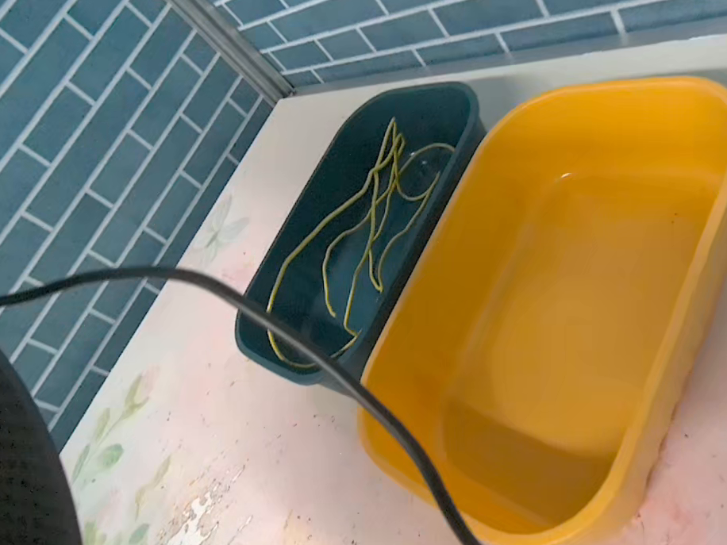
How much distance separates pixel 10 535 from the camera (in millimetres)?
154

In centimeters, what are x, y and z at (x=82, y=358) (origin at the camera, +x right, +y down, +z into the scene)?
(-37.5, 11.2, 77.5)

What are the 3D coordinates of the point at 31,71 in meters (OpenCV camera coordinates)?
(-0.391, -0.223, 0.704)

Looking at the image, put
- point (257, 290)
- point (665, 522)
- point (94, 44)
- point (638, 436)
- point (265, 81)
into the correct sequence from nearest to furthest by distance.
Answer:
point (638, 436) → point (665, 522) → point (257, 290) → point (94, 44) → point (265, 81)

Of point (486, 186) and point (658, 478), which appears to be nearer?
point (658, 478)

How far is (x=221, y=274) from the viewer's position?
67.2 centimetres

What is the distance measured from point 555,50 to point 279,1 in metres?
0.369

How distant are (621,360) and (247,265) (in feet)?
1.482

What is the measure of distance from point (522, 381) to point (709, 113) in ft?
0.566

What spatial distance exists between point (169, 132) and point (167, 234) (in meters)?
0.135

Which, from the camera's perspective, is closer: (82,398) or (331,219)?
(331,219)

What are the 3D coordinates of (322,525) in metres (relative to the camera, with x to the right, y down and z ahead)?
(-0.026, 0.165, 0.373)

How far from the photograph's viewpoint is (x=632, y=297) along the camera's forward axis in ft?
0.974

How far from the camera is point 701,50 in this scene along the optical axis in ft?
1.160

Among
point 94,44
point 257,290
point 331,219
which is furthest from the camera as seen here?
point 94,44

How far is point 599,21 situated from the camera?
0.448 meters

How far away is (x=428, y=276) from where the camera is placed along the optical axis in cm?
33.8

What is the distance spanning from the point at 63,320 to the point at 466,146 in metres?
0.618

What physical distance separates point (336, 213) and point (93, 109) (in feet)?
1.403

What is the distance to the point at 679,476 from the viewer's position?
0.239 meters

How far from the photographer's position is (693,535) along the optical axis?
0.225 metres

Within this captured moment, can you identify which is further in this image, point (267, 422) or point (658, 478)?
point (267, 422)

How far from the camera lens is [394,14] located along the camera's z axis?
593mm
